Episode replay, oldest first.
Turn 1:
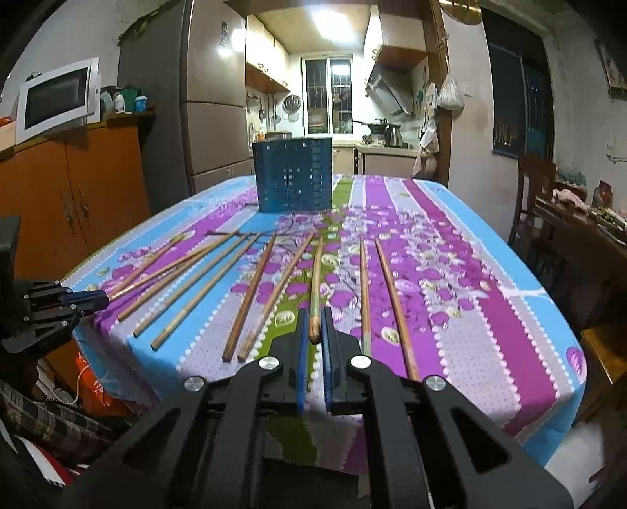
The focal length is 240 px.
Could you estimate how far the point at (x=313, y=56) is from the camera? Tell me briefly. 2716 millimetres from the camera.
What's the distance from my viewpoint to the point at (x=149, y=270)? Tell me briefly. Roughly 284 millimetres.
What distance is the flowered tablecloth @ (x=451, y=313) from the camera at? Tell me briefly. 197 millimetres or so.
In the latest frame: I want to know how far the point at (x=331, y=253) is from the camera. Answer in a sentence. The camera is 310 millimetres from the point at (x=331, y=253).
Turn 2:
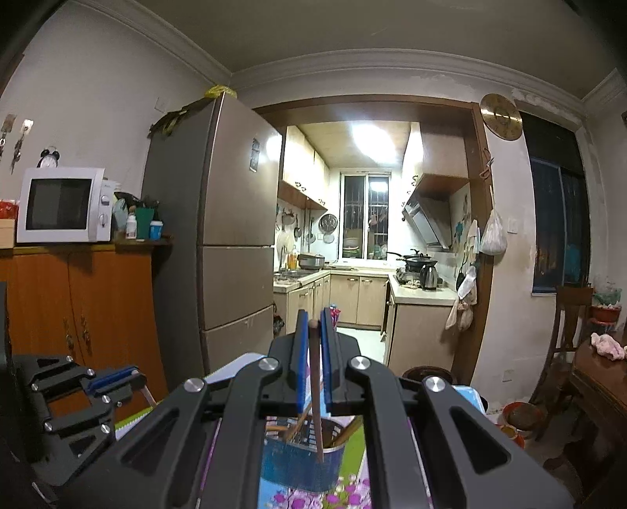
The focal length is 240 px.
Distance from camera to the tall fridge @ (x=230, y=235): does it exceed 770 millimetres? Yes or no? Yes.
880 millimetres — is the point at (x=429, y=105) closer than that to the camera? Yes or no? No.
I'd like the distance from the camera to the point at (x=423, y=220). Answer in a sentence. It's about 2326 millimetres away.
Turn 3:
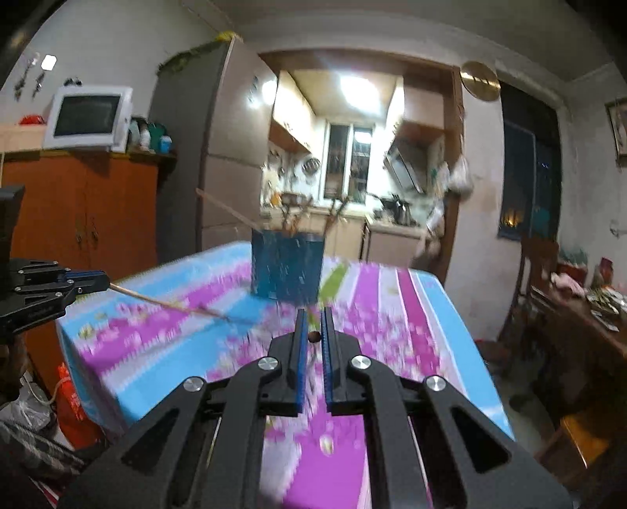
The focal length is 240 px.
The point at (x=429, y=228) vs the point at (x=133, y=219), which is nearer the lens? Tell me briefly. The point at (x=133, y=219), it seems.
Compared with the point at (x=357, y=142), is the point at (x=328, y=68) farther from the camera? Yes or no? No.
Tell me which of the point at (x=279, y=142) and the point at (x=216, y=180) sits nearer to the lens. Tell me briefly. Looks like the point at (x=216, y=180).
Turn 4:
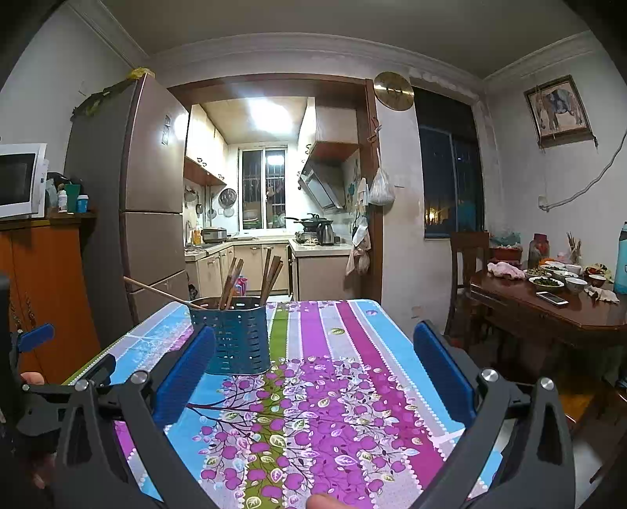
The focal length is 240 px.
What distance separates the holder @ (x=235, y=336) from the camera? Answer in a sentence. It's about 402 millimetres away.
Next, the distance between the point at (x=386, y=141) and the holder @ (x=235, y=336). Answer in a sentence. My estimate is 1643 millimetres.
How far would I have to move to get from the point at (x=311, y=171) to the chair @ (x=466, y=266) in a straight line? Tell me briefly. Estimated: 1777 millimetres.
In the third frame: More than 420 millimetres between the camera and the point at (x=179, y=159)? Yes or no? Yes.
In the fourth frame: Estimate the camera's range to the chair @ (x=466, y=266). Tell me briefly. Approximately 1729 millimetres.
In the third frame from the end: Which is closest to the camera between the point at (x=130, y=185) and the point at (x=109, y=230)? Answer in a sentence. The point at (x=109, y=230) is closer.
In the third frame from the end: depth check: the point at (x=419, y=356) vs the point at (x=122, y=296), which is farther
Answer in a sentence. The point at (x=419, y=356) is further.
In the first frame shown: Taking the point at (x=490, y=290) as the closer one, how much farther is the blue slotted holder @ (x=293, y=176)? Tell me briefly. Roughly 194 millimetres farther from the camera.
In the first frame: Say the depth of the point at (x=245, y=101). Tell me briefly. Depth: 1216 millimetres.
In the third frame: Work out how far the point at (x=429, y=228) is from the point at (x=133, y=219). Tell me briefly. Looks like 1779 millimetres.
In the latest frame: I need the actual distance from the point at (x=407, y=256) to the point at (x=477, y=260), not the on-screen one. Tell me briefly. Estimated: 729 millimetres.
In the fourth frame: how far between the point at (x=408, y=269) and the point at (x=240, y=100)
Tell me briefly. Around 2326 millimetres, point to point.
